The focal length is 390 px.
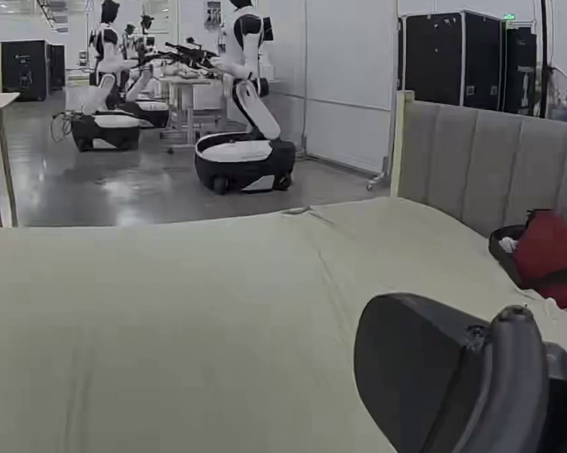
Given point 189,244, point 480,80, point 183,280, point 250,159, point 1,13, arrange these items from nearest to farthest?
point 183,280 → point 189,244 → point 250,159 → point 480,80 → point 1,13

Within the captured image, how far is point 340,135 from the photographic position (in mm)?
3292

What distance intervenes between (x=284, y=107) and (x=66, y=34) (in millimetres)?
5595

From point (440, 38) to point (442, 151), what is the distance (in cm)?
338.5

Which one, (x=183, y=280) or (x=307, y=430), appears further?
(x=183, y=280)

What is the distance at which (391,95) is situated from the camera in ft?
9.184

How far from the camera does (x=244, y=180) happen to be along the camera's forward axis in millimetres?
2653

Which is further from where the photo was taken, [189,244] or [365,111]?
[365,111]

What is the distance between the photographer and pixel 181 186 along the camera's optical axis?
278.1cm

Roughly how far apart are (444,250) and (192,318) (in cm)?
69.1

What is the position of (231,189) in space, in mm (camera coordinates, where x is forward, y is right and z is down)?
(2694, -361, -259)

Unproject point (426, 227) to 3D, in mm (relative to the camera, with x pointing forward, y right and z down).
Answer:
(1183, 441, 25)

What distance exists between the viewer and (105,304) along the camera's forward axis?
2.342 feet

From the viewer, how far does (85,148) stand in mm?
3362

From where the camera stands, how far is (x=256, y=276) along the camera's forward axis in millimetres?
908

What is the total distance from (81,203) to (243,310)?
1.970 m

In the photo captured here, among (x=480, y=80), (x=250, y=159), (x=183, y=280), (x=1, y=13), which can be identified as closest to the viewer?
(x=183, y=280)

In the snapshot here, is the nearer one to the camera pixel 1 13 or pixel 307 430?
pixel 307 430

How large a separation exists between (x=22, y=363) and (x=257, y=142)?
2338 mm

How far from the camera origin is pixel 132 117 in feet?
11.606

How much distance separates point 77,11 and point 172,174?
19.198 feet

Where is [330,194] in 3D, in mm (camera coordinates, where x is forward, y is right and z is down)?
(2824, 340, -215)

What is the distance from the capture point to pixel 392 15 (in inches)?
100.82
